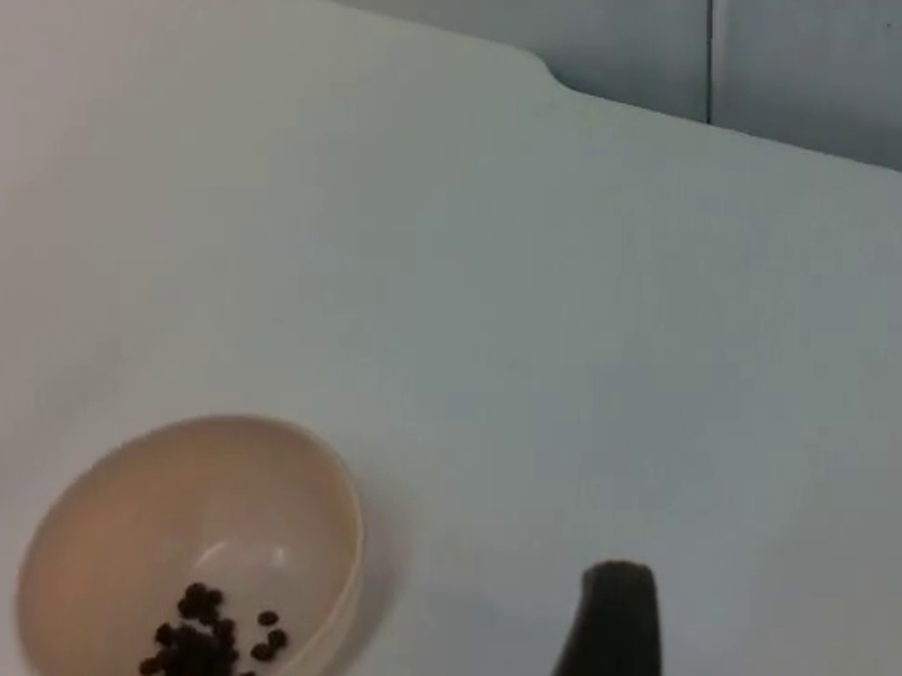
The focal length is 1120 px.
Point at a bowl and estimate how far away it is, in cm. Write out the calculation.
Position in the image: (186, 570)
Opposite edges: (26, 553), (357, 594)
Apparent size = √((357 − 26)² + (594 − 553)²) = 334 px
Actual size ≈ 14.5 cm
Depth = focal length × actual size ÷ apparent size = 1120 × 14.5 ÷ 334 = 48.6 cm
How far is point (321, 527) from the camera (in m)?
0.528
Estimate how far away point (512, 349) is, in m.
0.616
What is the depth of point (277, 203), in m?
0.712
